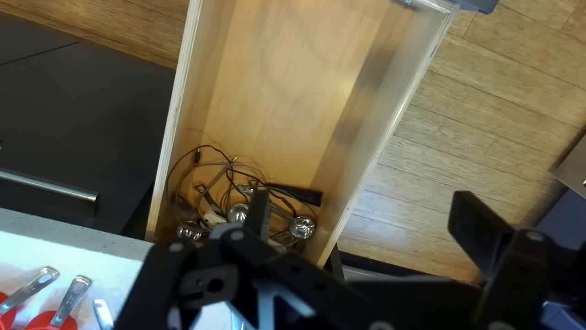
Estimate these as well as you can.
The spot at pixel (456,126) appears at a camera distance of 1257 millimetres.
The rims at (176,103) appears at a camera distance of 379 millimetres.
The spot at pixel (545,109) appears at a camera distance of 1231 millimetres.
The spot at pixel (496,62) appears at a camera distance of 1159 millimetres.
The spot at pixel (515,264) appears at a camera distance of 93 millimetres.
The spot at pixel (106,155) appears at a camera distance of 548 millimetres.
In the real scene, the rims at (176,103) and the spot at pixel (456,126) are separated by 1149 millimetres, point to point.
